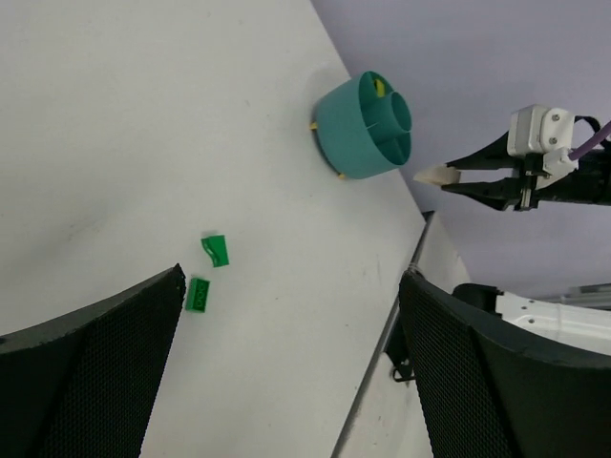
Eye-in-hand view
How far would my fingertips travel in a straight line to get to the white brick at (434, 175), in mm? Format: JSON
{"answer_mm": 359}
How far off is the bowl at (368, 124) from the hand's fingertips, in mm? Format: JSON
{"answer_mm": 436}
